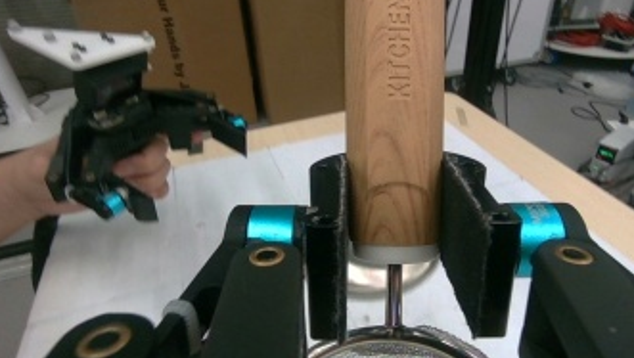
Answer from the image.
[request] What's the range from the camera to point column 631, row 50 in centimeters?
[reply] 222.9
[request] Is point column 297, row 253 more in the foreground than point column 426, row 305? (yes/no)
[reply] Yes.
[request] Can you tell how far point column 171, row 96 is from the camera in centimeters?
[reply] 36.4
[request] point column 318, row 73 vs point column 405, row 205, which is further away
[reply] point column 318, row 73
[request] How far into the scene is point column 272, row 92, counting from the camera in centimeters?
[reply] 192.7
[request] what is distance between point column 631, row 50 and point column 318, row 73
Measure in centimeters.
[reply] 183.5
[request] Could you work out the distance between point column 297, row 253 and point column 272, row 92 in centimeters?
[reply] 191.3
